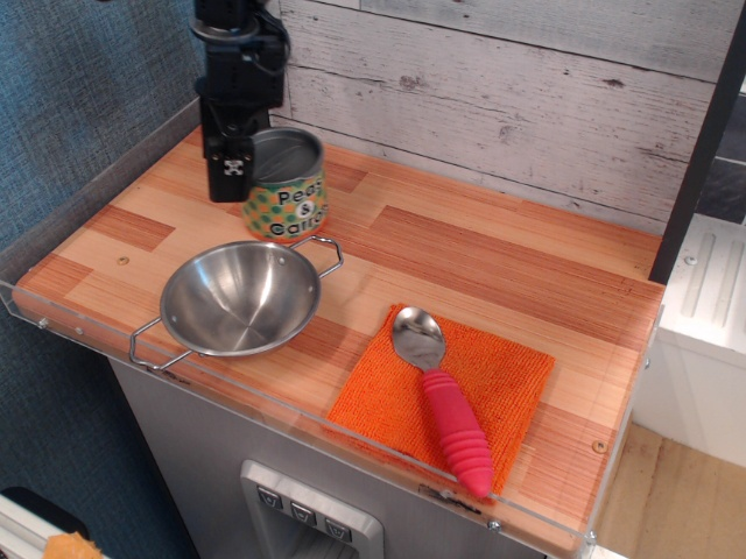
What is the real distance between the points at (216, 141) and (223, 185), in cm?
3.6
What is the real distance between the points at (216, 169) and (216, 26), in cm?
8.4
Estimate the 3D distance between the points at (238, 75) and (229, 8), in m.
0.041
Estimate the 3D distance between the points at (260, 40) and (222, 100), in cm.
4.6
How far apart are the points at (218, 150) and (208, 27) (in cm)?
7.1
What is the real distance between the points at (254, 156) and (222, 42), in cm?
7.0
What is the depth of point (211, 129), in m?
0.501
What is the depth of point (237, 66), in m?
0.427
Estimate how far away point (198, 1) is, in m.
0.403
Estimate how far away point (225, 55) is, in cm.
42.0
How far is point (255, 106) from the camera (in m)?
0.442
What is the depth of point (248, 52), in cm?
42.3
